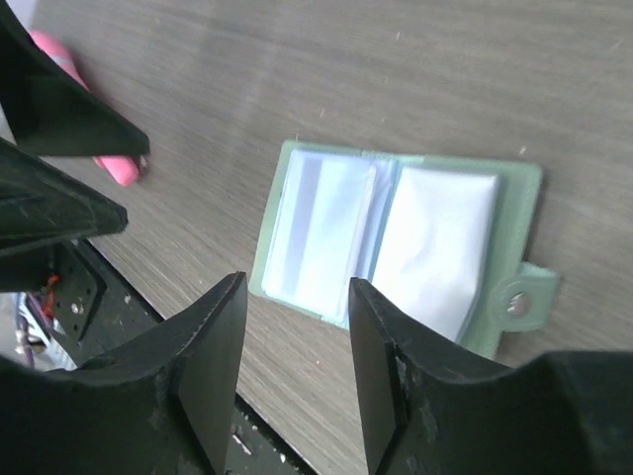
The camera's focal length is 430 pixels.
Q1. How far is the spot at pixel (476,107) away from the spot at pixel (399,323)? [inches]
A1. ~6.3 in

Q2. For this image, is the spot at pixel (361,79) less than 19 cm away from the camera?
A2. no

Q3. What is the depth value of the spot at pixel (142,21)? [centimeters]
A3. ~38.7 cm

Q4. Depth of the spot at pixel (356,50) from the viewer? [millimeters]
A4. ~262 mm

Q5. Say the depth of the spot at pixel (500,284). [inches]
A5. ~7.3 in

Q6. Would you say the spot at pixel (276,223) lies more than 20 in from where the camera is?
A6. no

